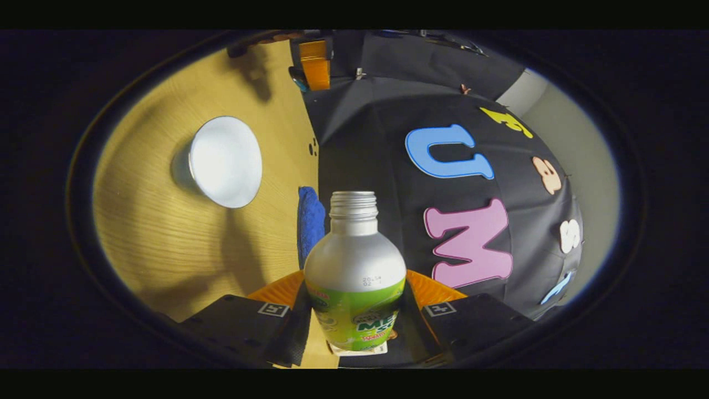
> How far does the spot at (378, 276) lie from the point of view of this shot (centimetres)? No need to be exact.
Approximately 10cm.
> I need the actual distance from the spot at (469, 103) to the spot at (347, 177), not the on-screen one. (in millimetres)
Approximately 640mm.
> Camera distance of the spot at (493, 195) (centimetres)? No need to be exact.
Approximately 50cm.
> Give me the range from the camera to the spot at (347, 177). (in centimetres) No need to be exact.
Approximately 61cm.
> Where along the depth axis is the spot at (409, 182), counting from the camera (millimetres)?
Approximately 572mm.
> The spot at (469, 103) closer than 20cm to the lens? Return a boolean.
False
